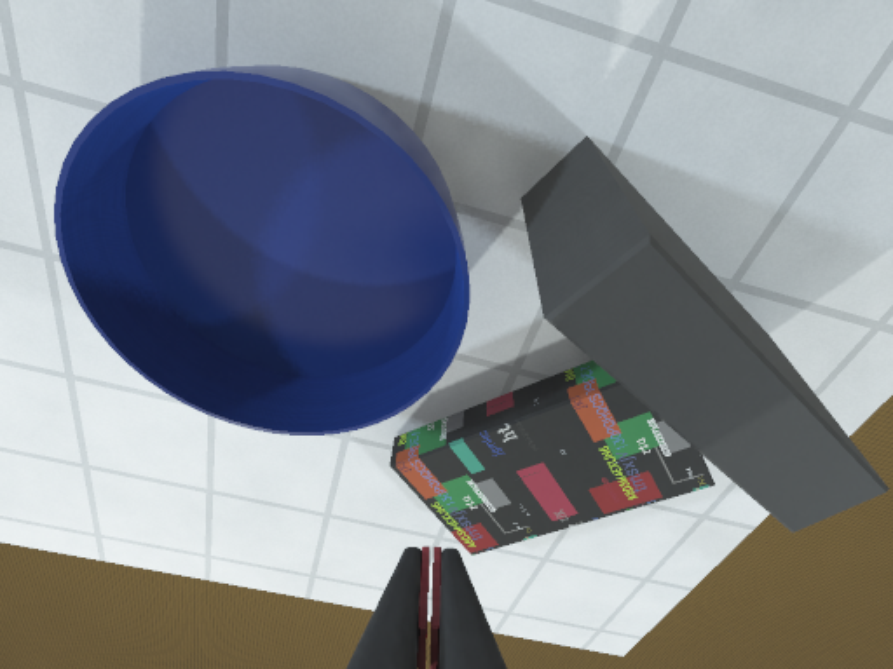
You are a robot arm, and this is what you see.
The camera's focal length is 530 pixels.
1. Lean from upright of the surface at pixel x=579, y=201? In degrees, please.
0 degrees.
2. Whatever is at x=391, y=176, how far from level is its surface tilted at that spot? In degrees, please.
0 degrees.
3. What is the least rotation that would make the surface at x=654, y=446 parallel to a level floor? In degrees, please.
0 degrees.
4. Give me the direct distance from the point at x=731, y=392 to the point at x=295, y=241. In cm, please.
10.2cm.
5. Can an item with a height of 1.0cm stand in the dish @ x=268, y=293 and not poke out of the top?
Yep.
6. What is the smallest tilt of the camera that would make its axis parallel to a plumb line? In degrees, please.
35 degrees.
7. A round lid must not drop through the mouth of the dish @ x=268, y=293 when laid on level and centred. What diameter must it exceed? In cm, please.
8.7cm.
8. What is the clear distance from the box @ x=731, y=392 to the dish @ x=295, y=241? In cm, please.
1.3cm.
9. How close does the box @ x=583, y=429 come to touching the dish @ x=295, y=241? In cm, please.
3.0cm.
